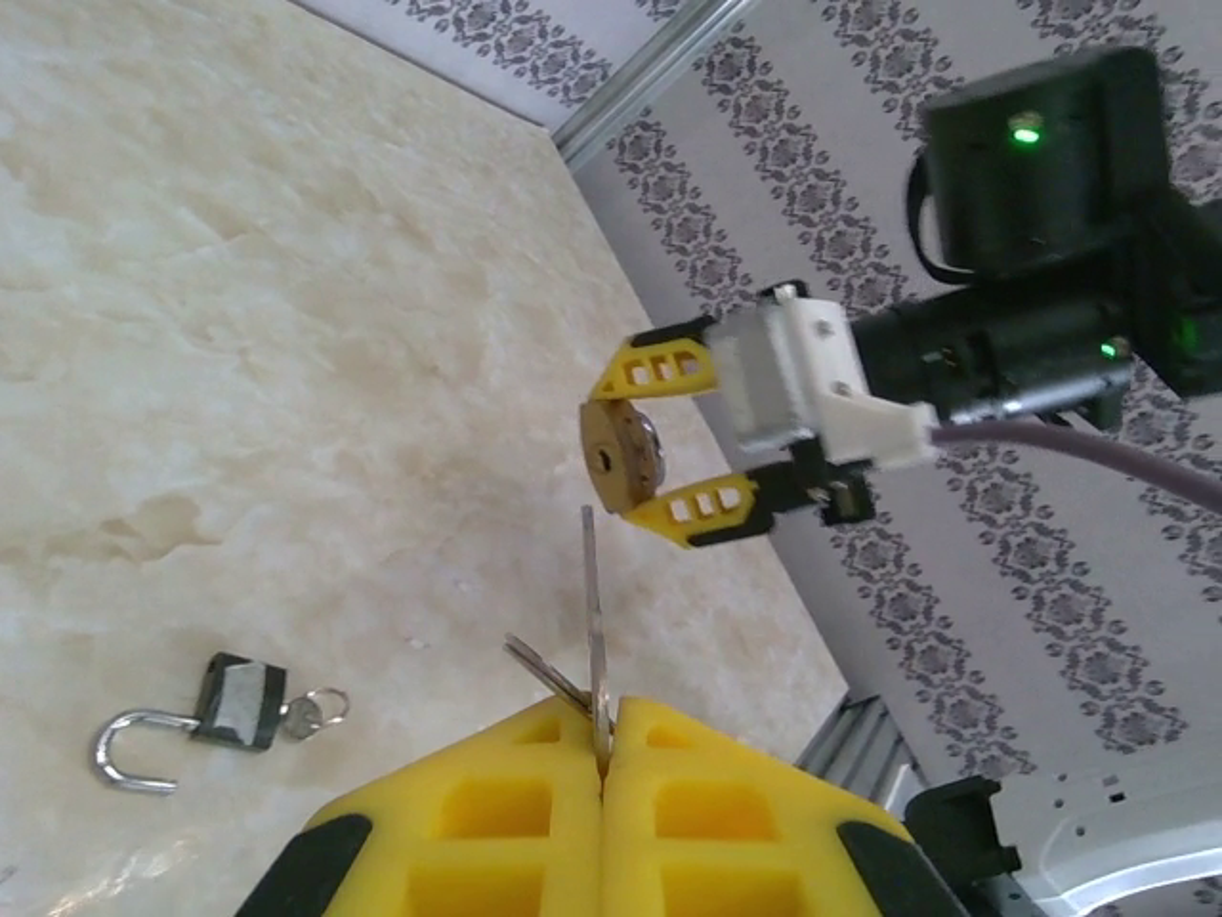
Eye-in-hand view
| breadth of the brass padlock | 1.3 inches |
